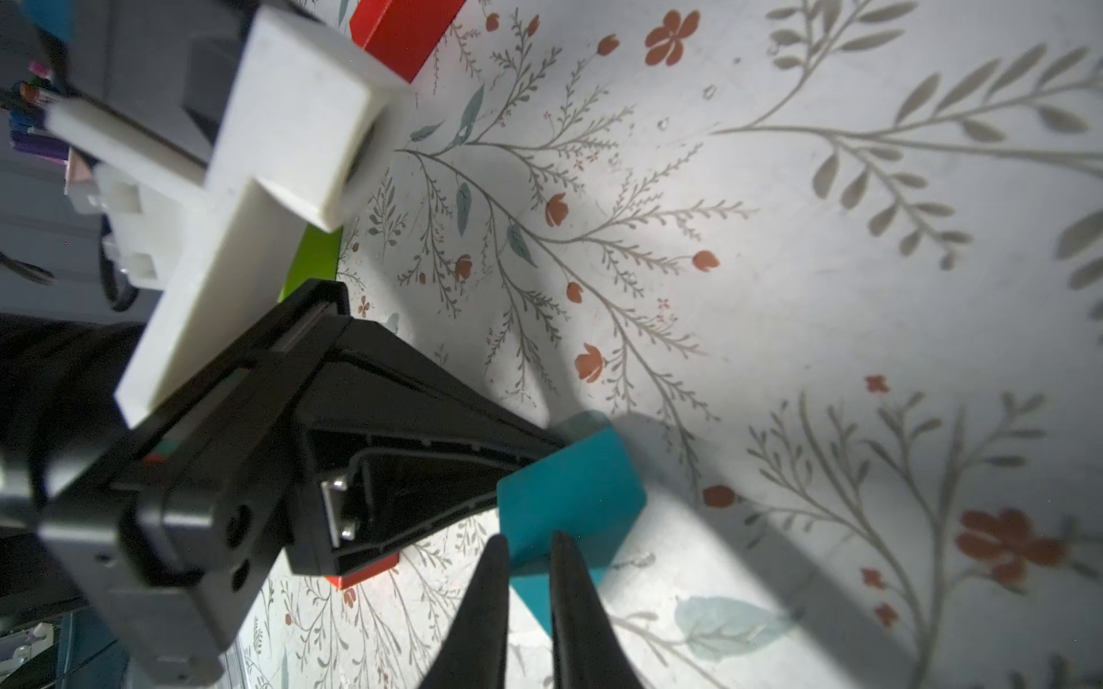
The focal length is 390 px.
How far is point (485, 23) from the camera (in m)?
0.179
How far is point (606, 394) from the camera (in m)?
0.129
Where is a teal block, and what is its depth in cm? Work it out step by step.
Location: (579, 494)
Edges: (541, 460), (600, 581)
Size in the image = sqrt((600 - 541)^2 + (581 - 460)^2) = 135 px
Real size ≈ 3.9 cm
Depth = focal length * real size / size in the image = 390 * 3.9 / 135 = 11.3 cm
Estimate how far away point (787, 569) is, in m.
0.095
